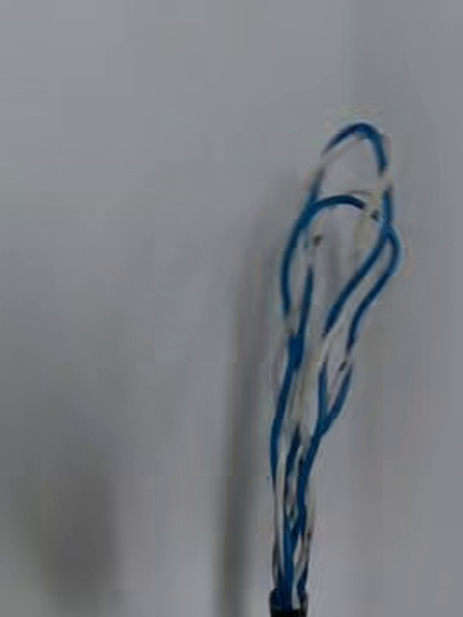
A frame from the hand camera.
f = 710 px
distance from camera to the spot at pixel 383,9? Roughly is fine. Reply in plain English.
Looks like 10 centimetres.

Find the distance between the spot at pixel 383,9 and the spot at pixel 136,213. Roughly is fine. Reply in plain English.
That's roughly 5 centimetres.

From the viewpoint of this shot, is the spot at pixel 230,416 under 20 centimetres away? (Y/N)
Y.

